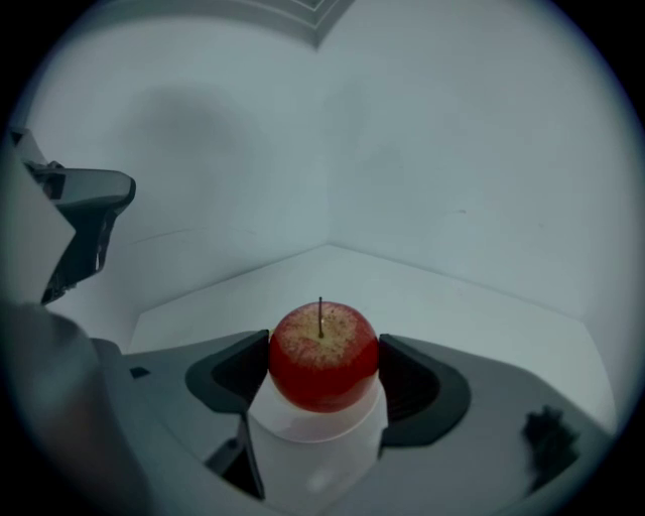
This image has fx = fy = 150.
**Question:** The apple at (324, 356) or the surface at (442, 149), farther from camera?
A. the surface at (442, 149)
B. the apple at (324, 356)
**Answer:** A

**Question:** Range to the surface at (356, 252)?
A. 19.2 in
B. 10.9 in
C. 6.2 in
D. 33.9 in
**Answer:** A

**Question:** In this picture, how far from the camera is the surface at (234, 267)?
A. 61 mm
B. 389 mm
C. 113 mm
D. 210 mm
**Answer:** B

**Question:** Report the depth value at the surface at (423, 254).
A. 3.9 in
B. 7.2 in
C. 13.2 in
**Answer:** C

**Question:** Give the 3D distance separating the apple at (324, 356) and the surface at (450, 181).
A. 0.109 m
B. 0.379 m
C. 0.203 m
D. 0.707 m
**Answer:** B

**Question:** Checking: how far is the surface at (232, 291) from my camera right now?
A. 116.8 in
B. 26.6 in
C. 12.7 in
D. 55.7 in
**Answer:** C

